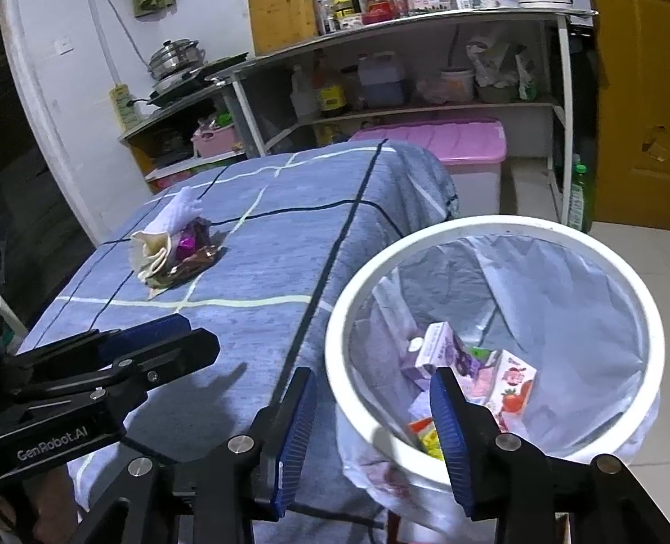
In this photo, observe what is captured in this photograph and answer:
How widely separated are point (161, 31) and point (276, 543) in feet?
6.910

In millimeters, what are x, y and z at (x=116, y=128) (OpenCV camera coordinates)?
(-1032, -674, 1281)

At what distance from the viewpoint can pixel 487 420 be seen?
0.269 ft

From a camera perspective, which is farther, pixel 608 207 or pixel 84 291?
pixel 608 207

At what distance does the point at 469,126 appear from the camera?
1013 millimetres

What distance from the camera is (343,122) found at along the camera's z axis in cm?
133.3

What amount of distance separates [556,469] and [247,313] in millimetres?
269

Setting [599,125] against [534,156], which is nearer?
[599,125]

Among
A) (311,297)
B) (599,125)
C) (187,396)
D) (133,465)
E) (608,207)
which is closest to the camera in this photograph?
(133,465)

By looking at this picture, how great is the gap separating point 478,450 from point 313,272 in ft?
0.800

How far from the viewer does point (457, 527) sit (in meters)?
0.156

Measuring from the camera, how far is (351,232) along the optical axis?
0.346 meters

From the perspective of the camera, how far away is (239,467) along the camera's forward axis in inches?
2.72

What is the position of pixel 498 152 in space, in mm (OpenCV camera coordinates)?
(432, -332, 823)

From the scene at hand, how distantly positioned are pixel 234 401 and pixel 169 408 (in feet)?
0.206

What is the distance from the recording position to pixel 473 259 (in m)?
0.313

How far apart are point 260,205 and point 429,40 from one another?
42.81 inches

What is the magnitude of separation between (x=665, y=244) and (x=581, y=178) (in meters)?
0.415

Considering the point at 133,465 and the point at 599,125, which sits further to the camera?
the point at 599,125

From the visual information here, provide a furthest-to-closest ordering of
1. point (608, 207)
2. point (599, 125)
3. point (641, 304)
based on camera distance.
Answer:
point (608, 207) > point (599, 125) > point (641, 304)

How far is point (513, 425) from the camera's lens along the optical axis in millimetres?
260

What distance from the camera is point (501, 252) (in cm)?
30.1

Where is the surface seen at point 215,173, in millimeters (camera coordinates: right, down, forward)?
(-247, -203, 666)
